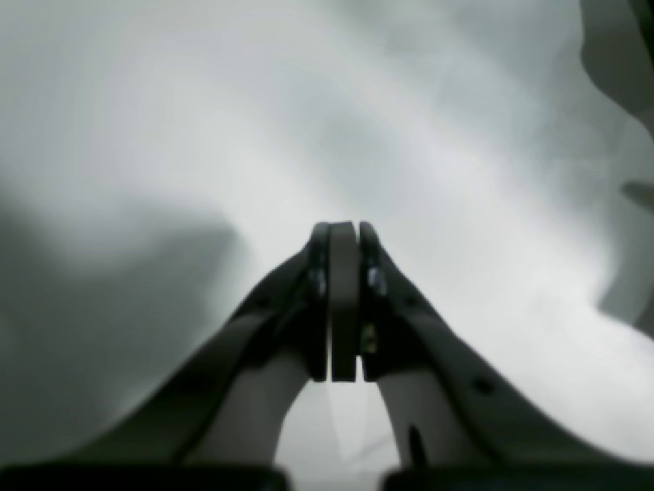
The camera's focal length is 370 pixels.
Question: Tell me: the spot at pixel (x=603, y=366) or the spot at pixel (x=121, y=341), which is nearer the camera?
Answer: It looks like the spot at pixel (x=603, y=366) is nearer.

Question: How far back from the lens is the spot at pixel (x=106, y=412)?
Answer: About 197 millimeters from the camera.

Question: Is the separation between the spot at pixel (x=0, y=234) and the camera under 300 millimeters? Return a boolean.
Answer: true

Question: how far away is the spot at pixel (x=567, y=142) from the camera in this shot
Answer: Its depth is about 171 millimeters.

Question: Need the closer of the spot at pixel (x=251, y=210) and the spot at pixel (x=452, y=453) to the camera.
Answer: The spot at pixel (x=452, y=453) is closest.

